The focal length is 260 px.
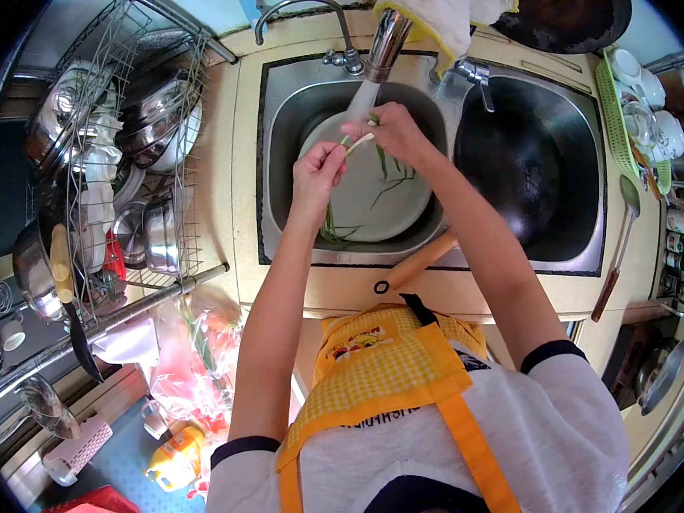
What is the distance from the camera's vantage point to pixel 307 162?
0.325 m

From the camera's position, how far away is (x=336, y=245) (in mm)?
474

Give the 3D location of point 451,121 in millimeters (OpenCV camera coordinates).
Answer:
(200, -253, 410)

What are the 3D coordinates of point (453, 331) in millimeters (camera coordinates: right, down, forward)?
(169, 111, 362)

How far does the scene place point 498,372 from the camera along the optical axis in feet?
0.590

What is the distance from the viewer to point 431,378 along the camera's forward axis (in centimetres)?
18.8

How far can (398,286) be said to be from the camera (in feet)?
1.486

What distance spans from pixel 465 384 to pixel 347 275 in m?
0.329

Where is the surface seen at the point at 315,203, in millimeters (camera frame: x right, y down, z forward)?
(-34, -67, 328)

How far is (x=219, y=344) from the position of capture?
49.2 centimetres

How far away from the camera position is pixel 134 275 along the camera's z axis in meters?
0.445

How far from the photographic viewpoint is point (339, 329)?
0.419m

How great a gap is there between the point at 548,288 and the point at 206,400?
768 millimetres

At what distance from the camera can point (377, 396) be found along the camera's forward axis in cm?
19.0

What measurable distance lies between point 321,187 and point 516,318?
0.935ft
